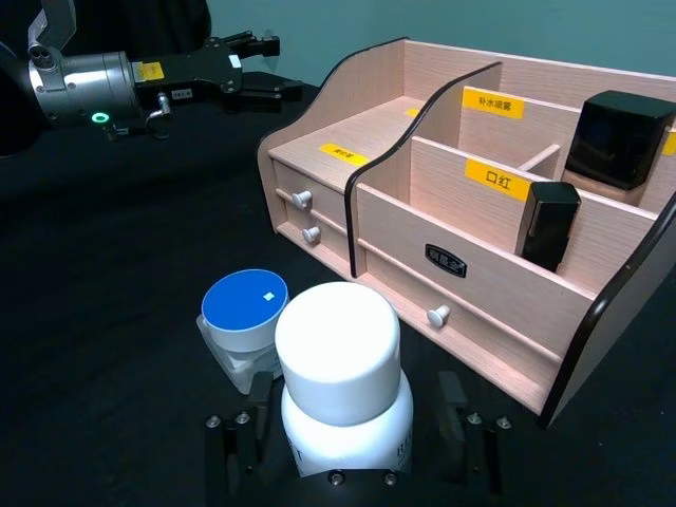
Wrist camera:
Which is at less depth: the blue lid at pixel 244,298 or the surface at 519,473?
The surface at 519,473.
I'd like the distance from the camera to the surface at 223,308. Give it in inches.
Approximately 10.0 inches.
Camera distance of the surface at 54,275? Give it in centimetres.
Approximately 38.4 centimetres.
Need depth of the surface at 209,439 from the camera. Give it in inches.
Approximately 5.2 inches.
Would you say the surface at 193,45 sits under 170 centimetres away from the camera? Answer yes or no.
Yes.
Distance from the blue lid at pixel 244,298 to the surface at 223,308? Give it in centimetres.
Approximately 1.4 centimetres.
